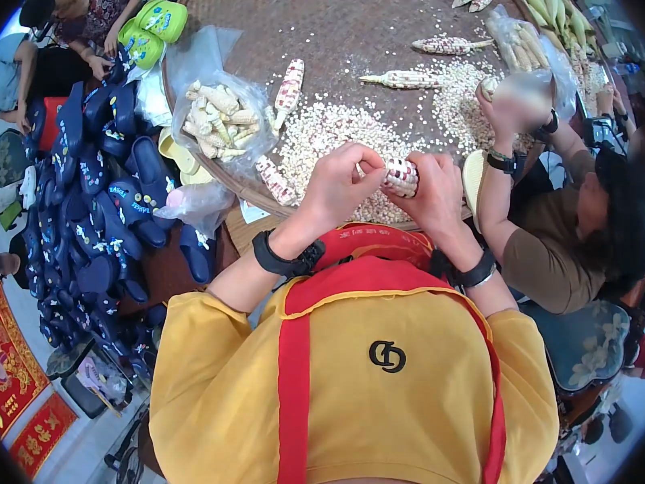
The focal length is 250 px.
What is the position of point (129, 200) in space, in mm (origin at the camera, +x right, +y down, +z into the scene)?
(-578, -122, 564)

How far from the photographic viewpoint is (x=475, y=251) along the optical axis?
27.9 centimetres

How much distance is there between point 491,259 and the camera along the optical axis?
27.8 centimetres

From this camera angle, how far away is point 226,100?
46.8cm

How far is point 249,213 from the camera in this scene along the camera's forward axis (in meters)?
0.676

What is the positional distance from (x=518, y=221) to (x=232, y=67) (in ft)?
2.790

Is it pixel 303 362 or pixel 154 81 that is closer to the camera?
pixel 303 362

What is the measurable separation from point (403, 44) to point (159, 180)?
755 millimetres

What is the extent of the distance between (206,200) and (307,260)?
0.277 metres

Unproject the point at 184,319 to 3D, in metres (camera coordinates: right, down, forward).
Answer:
(-0.159, 0.090, 0.244)

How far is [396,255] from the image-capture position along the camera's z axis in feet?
1.150

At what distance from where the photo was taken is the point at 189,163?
1.928 feet

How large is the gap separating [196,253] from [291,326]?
600mm

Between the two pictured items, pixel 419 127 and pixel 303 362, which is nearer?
pixel 303 362

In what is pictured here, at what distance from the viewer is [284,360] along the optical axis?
164 millimetres

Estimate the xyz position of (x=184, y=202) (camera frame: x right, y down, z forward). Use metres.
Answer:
(-0.264, -0.075, 0.415)

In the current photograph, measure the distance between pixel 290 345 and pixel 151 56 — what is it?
0.798m

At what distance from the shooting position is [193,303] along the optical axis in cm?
26.0

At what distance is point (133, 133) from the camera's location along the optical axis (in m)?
0.510

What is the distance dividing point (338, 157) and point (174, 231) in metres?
0.693
